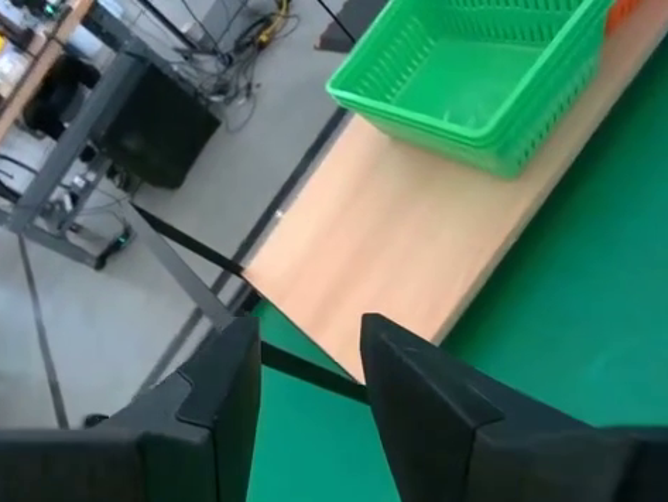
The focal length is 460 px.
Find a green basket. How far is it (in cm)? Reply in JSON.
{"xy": [466, 72], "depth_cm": 35.2}
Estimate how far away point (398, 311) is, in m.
0.320
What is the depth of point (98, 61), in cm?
284.3
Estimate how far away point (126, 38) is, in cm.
246.6
